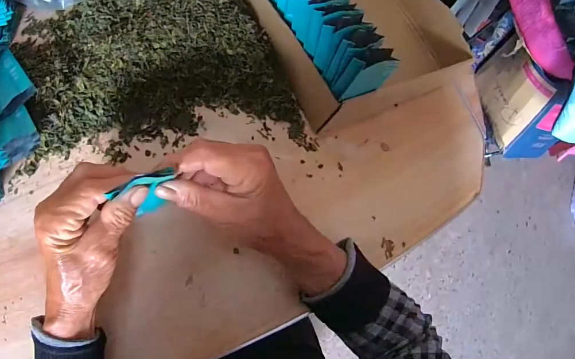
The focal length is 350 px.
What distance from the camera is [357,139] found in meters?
0.448

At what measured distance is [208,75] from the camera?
0.388m

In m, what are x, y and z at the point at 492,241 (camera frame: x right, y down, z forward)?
(0.961, 0.279, 1.418)

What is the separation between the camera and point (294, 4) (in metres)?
0.342

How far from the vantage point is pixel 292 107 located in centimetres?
42.5

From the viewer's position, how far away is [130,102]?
1.194 feet

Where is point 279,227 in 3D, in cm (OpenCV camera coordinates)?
(-0.6, 4.0, 29.1)

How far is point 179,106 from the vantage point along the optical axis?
387 millimetres

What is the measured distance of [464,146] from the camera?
19.84 inches

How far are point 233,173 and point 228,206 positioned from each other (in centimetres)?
2.9

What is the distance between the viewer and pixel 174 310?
0.338 metres

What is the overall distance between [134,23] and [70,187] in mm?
226

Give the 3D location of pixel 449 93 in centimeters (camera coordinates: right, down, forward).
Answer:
(26.7, -13.2, 51.7)

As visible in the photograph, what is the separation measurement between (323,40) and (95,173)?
0.244 m

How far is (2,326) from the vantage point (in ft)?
0.889

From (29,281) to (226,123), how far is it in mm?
293
